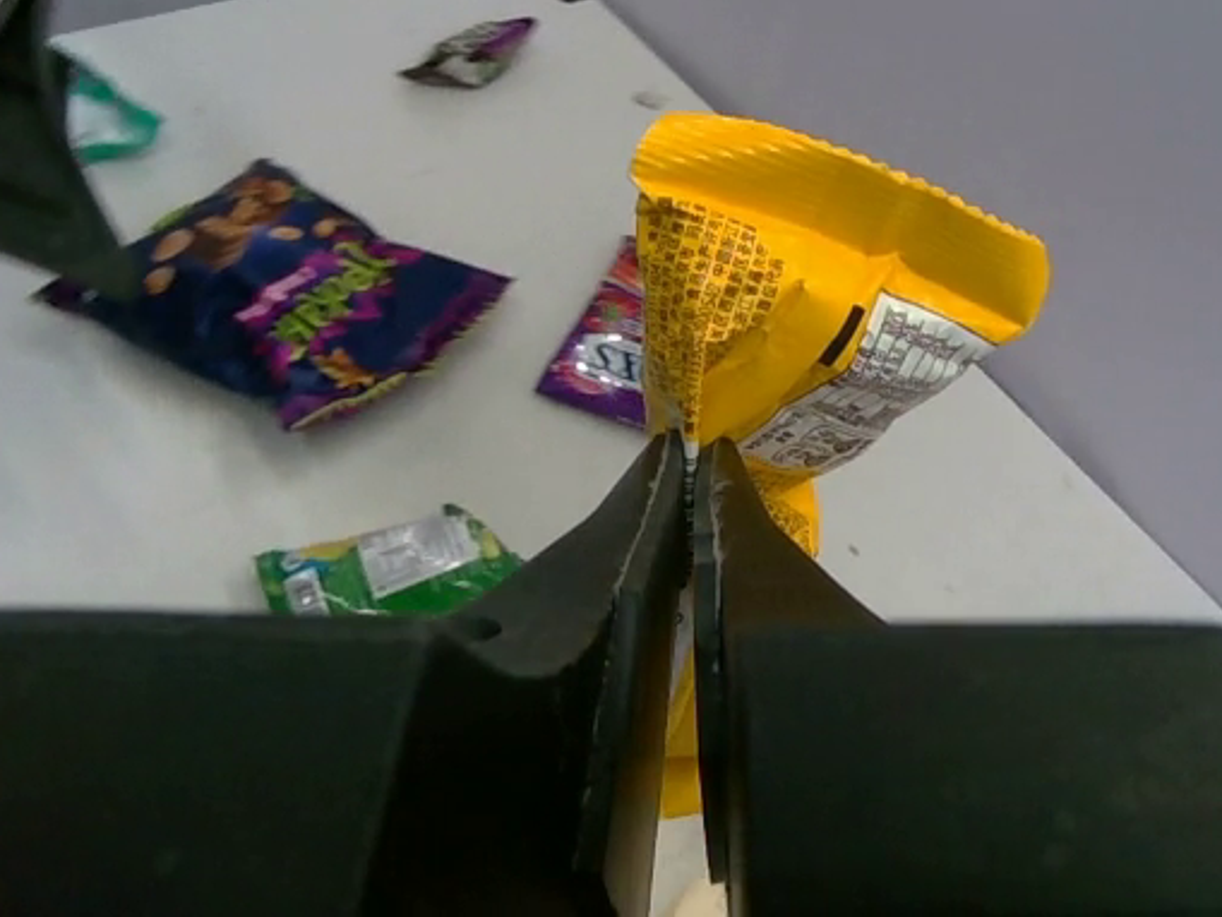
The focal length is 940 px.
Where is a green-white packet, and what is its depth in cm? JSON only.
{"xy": [435, 562], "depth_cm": 53.0}
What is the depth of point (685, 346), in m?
0.14
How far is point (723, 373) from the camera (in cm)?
13.8
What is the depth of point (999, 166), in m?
0.71
